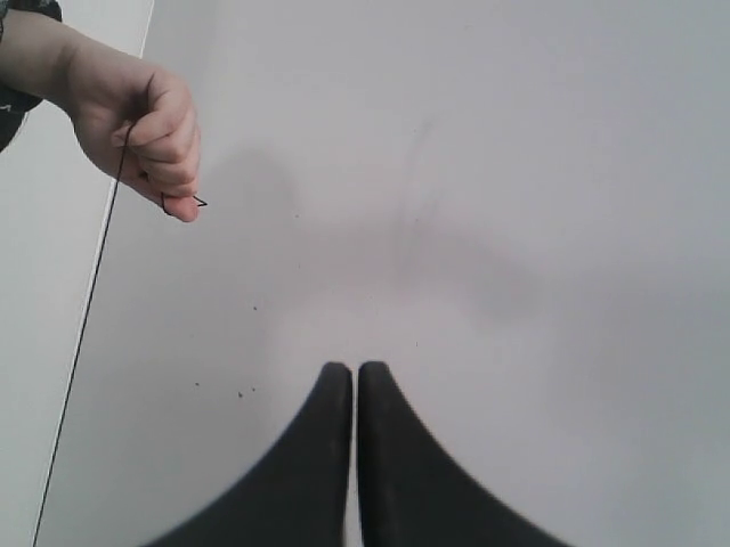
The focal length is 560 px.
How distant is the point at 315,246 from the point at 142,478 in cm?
50.4

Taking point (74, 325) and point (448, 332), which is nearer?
point (448, 332)

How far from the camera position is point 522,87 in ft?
2.79

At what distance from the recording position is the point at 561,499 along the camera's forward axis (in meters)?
0.68

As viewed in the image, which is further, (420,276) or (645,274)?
(420,276)

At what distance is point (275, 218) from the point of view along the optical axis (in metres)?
1.01

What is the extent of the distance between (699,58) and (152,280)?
3.217 ft

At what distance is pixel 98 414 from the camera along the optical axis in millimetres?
1071

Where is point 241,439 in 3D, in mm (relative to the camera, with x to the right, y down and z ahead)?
(-197, 308, 911)

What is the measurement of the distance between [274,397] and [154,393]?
0.868ft

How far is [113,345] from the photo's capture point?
1105 mm

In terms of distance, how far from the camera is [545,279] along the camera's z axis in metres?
0.76

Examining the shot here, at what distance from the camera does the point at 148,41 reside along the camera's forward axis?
134.8 cm

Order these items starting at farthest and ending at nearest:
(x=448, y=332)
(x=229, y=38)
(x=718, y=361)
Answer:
(x=229, y=38) > (x=448, y=332) > (x=718, y=361)

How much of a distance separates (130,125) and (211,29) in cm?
94.2

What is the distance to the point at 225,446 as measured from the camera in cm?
92.2

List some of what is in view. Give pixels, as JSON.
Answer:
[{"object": "string", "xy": [80, 341]}]

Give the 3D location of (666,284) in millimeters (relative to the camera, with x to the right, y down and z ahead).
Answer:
(369, 44, 690)
